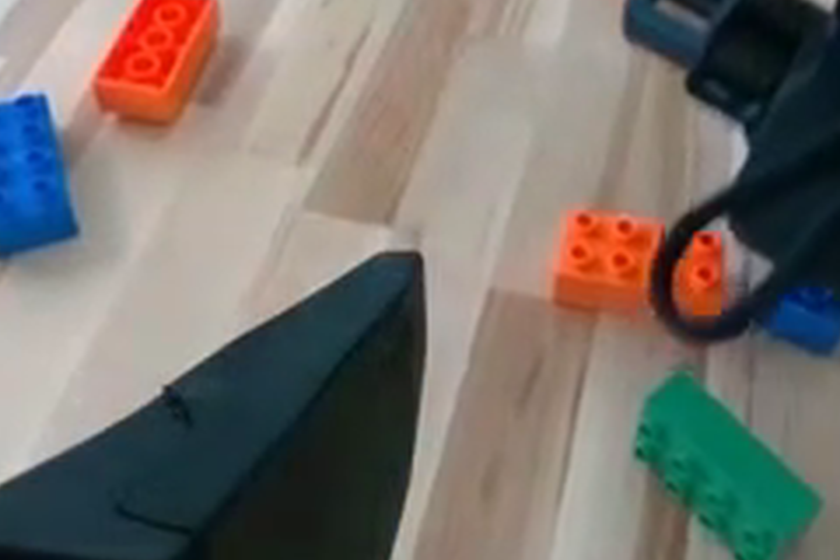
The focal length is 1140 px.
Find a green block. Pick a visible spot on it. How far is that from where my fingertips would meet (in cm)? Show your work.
Where the fingertips would meet: at (693, 313), depth ≈ 11.0 cm
Green block: at (715, 467), depth ≈ 36.5 cm
Ahead = object depth − fingertip depth = 36.5 − 11.0 = 25.5 cm
Right of the fingertips ≈ 3.1 cm
Down from the fingertips ≈ 9.4 cm
Distance = √(ahead² + right² + down²) = √(25.5² + 3.1² + 9.4²) = 27.4 cm
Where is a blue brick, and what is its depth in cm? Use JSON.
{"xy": [26, 211], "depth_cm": 41.9}
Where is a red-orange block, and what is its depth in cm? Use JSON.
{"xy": [148, 71], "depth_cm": 46.9}
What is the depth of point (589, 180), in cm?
47.9
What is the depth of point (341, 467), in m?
0.080
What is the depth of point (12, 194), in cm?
42.2
